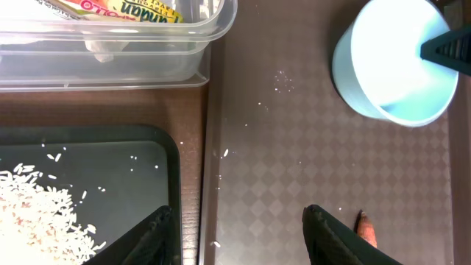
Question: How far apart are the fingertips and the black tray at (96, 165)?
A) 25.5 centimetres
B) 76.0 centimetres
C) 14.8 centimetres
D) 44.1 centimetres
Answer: C) 14.8 centimetres

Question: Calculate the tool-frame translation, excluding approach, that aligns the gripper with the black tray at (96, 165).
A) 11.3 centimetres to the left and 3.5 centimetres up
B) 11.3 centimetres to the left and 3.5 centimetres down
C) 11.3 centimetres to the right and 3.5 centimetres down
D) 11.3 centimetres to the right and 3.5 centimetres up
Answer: B) 11.3 centimetres to the left and 3.5 centimetres down

